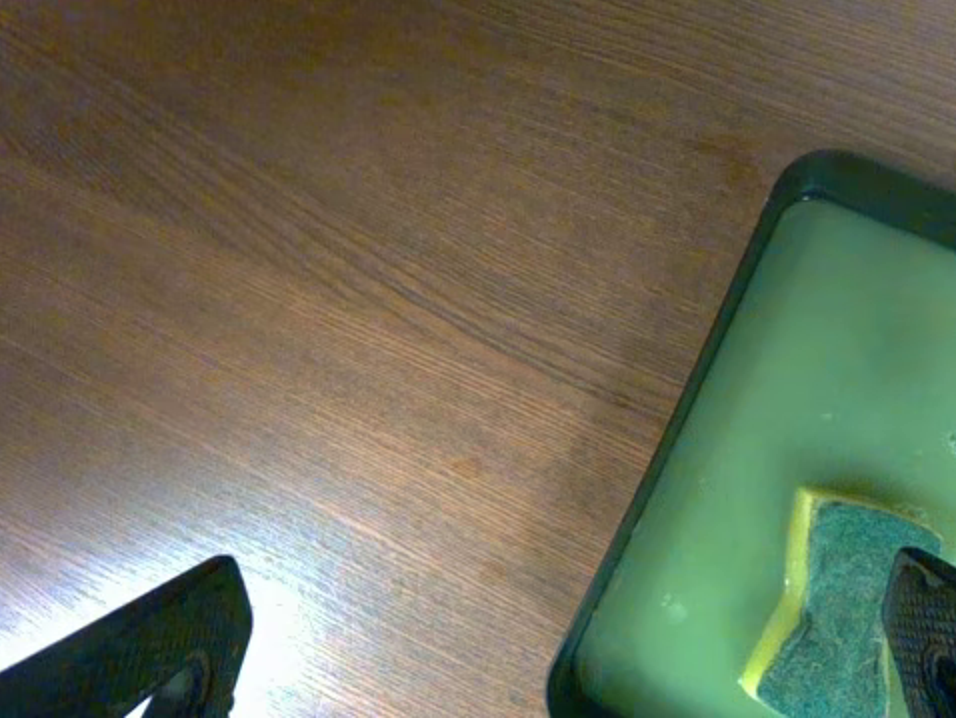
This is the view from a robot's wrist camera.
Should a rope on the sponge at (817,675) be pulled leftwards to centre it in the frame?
yes
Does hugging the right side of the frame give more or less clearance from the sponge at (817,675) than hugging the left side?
less
